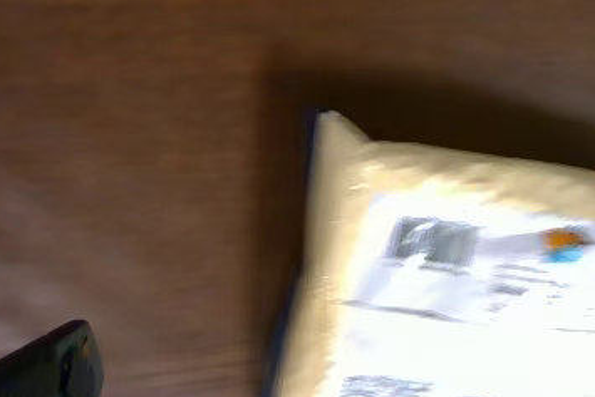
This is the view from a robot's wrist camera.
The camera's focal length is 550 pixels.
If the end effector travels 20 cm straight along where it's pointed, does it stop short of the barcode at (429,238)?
no

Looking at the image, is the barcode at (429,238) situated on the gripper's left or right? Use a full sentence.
In this image, the barcode at (429,238) sits on the gripper's right.

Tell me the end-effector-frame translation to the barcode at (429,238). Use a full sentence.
The gripper should go 1.9 cm right, 2.7 cm down and 7.3 cm forward.

